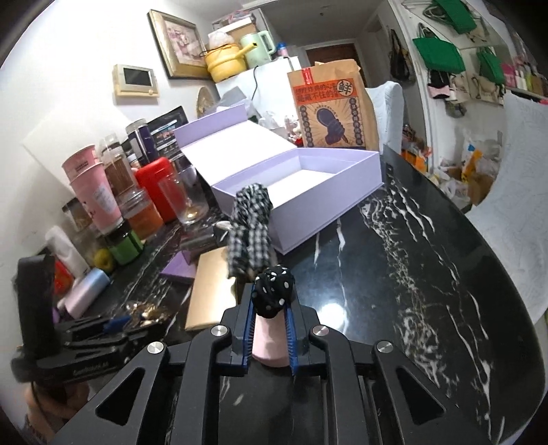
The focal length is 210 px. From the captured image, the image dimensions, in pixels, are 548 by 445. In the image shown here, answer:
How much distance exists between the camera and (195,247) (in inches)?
9.33

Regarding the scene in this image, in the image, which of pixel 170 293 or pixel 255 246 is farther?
pixel 170 293

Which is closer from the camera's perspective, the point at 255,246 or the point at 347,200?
the point at 255,246

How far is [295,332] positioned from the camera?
7.6 cm

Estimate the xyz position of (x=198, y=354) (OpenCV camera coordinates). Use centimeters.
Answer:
(-2.5, 4.1, 6.1)

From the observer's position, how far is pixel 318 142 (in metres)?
0.420

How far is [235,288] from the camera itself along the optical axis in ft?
0.554

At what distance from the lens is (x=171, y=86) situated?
750 mm

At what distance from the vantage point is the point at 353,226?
25.0 cm

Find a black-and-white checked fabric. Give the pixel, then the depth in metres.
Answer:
(252, 223), 0.157 metres

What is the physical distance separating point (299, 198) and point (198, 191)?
0.837 ft

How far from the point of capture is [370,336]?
0.431 feet

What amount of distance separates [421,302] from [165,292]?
29.2 centimetres

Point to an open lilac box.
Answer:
(301, 185)

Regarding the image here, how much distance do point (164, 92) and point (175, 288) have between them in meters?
0.922

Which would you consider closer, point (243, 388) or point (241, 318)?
point (241, 318)

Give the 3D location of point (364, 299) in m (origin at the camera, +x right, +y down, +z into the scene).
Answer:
(0.080, 0.056, 0.161)

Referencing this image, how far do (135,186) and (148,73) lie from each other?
621 mm

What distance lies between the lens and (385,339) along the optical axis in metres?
0.124
